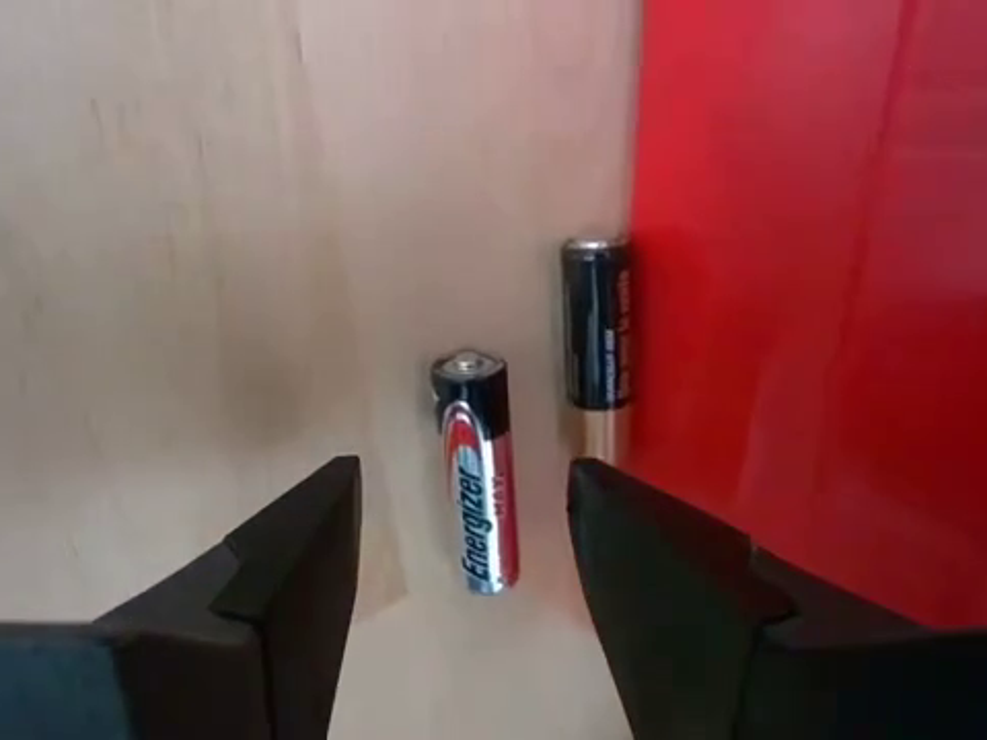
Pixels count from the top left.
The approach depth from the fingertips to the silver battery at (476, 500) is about 23 mm.
